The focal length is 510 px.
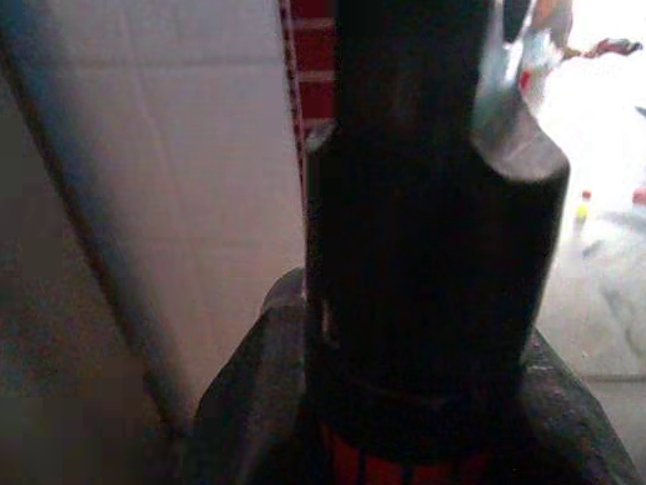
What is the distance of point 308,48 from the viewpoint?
50.4cm

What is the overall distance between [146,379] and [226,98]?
0.47 m

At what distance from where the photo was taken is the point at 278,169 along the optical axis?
0.59 metres

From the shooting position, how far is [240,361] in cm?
6.9

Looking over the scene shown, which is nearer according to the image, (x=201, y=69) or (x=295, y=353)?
(x=295, y=353)

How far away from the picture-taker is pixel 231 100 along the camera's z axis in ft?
1.86

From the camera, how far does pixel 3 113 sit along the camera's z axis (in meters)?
0.54

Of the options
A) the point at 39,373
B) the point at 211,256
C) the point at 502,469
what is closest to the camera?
the point at 502,469

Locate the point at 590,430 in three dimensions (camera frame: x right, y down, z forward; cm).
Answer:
(3.2, 2.2, 5.8)

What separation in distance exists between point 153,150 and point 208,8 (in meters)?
0.20

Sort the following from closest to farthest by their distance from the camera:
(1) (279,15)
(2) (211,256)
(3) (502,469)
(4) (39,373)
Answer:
1. (3) (502,469)
2. (1) (279,15)
3. (4) (39,373)
4. (2) (211,256)

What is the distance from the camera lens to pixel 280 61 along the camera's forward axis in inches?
20.58

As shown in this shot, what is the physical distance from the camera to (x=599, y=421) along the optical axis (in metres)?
0.06

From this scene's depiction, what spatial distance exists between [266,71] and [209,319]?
0.41m

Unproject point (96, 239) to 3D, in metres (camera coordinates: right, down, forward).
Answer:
(-0.324, -0.005, 0.749)

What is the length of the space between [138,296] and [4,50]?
372 mm

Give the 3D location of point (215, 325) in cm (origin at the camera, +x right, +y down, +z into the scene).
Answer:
(-16.5, 12.8, 79.6)

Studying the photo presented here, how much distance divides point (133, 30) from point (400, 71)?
0.58m

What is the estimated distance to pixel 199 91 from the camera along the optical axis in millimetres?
572

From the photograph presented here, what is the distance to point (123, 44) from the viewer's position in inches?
22.41

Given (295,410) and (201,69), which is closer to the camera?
(295,410)

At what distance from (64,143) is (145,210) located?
129 millimetres
